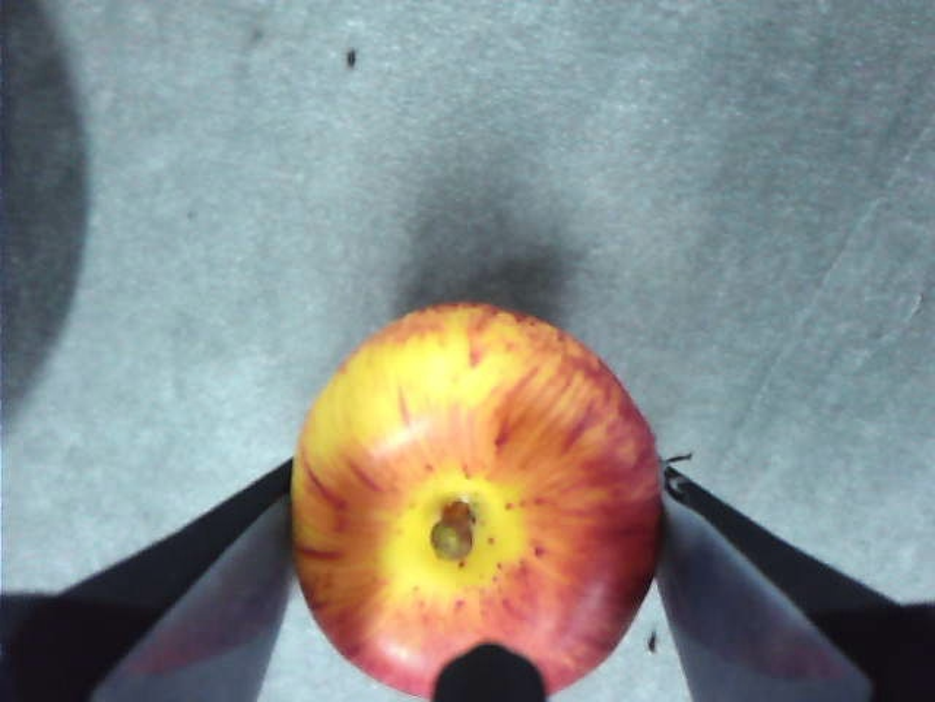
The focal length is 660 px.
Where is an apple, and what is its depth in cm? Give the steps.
Position in the image: (475, 474)
Endpoints: (293, 505), (659, 492)
Apparent size = sqrt((659 - 293)^2 + (505 - 492)^2) = 366 px
Real size: about 5.9 cm
Distance = focal length * real size / apparent size = 660 * 5.9 / 366 = 10.6 cm
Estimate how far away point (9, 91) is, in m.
0.166
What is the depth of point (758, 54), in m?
0.161
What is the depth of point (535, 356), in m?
0.102
